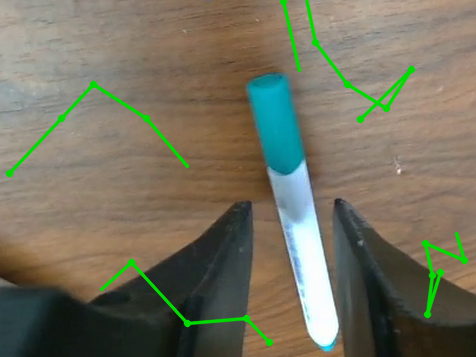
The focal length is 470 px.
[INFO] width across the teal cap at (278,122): 13 mm
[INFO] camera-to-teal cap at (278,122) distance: 143 mm
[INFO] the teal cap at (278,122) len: 33 mm
